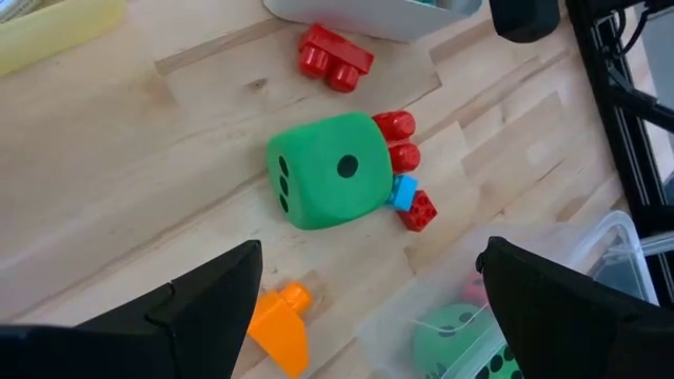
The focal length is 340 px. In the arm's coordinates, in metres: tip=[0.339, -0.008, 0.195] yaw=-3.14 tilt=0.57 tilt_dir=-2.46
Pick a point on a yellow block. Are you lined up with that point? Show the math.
Yellow block: pixel (43, 33)
Going straight down, the gripper lands at: (245, 213)
Error right in the image ≈ -0.132 m
Error up in the image ≈ 0.119 m
Image right, in the arm's axes = (cos(yaw), sin(yaw)) = (cos(-3.14), sin(-3.14)) = (-1.000, -0.002)
Image up, in the arm's axes = (-sin(yaw), cos(yaw)) = (0.002, -1.000)
Move = error right * image right + error up * image up = -0.132 * (-1.000, -0.002) + 0.119 * (0.002, -1.000) = (0.132, -0.119) m
Goal = tip + move = (0.339, -0.008) + (0.132, -0.119) = (0.471, -0.127) m
Length of the move = sqrt(0.132^2 + (-0.119)^2) = 0.178 m
Lined up (within 0.02 m)? 0.178 >= 0.02, so no
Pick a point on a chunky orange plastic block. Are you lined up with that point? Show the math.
Chunky orange plastic block: pixel (277, 332)
Going straight down, the gripper lands at: (245, 213)
Error right in the image ≈ 0.019 m
Error up in the image ≈ -0.096 m
Image right, in the arm's axes = (cos(yaw), sin(yaw)) = (cos(-3.14), sin(-3.14)) = (-1.000, -0.002)
Image up, in the arm's axes = (-sin(yaw), cos(yaw)) = (0.002, -1.000)
Move = error right * image right + error up * image up = 0.019 * (-1.000, -0.002) + (-0.096) * (0.002, -1.000) = (-0.019, 0.096) m
Goal = tip + move = (0.339, -0.008) + (-0.019, 0.096) = (0.320, 0.088) m
Length of the move = sqrt((-0.019)^2 + 0.096^2) = 0.098 m
Lined up (within 0.02 m)? 0.098 >= 0.02, so no
